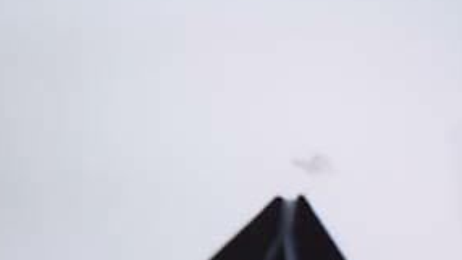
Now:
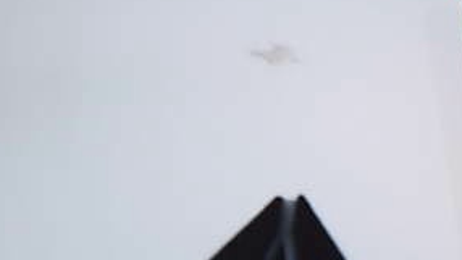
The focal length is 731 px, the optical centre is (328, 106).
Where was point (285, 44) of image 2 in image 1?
[325, 160]
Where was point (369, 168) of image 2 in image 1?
out of view
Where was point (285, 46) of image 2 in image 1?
[325, 162]
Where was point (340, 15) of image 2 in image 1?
[374, 133]
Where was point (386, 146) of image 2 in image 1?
out of view
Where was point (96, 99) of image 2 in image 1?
[159, 208]
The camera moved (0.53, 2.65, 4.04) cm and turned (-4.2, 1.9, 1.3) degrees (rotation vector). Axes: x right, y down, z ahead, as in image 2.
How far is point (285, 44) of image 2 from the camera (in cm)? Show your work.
Same point in image 1: (325, 160)
Lens distortion: small
Corrected for the turn = (325, 160) rotated by (4.2, -1.9, -1.3) degrees = (301, 107)
Parallax in y = 107 - 44 = 63 px
Pixels from centre = 107 - 106 = 1 px
Depth = (focal length · move down - pixels from centre · move ahead) / parallax = (731 · 2.65 - 1 · 4.04) / 63 = (1937.15 - 4.04) / 63 = 1933.11 / 63 = 30.7 cm
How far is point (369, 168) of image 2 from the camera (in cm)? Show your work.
Same point in image 1: out of view, so can't triangulate
Depth ≈ 25.6 cm
